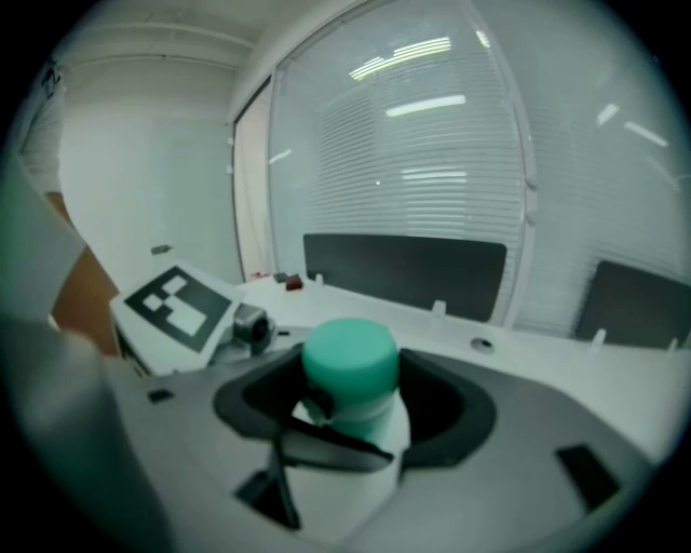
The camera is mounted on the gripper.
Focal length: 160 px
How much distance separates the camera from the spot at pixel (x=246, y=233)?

193.9 centimeters

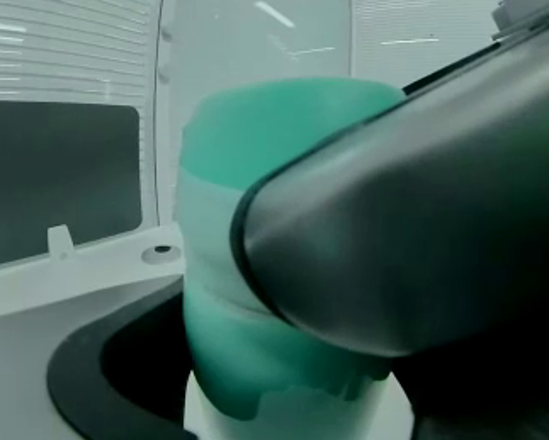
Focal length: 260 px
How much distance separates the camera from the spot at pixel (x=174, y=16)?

43.4 centimeters

